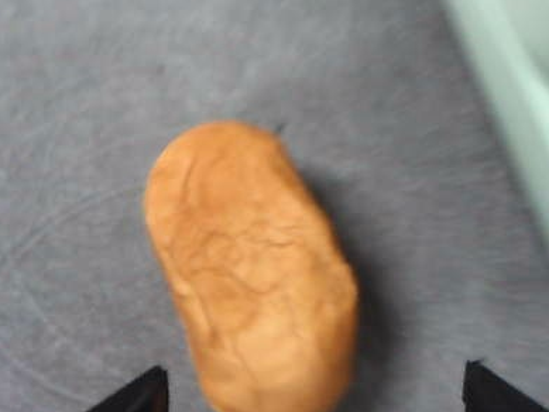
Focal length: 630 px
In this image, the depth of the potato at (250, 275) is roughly 16.6 cm.
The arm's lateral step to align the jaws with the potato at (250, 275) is 1.8 cm left.
